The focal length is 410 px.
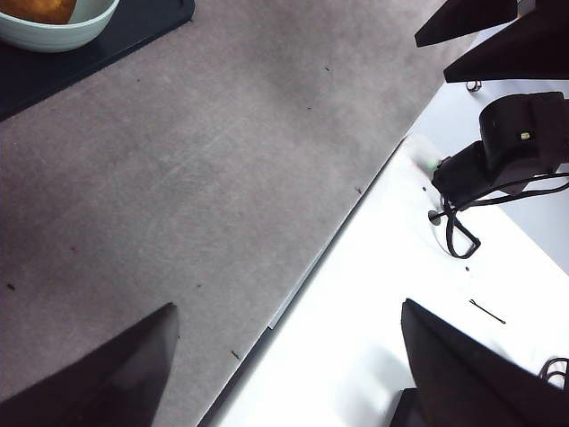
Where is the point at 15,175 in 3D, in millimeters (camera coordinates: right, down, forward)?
(-187, -26, 289)

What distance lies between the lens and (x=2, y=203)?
0.28m

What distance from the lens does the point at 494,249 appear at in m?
0.51

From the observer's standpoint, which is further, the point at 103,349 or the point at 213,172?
the point at 213,172

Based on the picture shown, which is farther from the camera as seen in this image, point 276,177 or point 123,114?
point 276,177

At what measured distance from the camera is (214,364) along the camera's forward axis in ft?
0.99

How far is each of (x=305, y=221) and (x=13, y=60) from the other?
0.888 feet

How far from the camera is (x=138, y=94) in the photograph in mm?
358

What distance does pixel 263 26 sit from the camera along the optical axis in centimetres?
46.7

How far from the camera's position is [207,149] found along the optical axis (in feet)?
1.22

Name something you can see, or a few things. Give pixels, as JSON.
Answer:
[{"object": "golden oval fruit", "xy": [38, 8]}]

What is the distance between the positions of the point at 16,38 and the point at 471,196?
0.45 m

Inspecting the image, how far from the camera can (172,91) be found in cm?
37.6

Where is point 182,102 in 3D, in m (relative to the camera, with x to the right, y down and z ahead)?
(-0.093, -0.101, 0.377)

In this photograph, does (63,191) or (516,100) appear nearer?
(63,191)

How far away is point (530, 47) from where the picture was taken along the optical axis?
0.16 m

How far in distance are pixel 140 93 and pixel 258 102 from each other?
116 millimetres

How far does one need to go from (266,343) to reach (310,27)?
15.04 inches
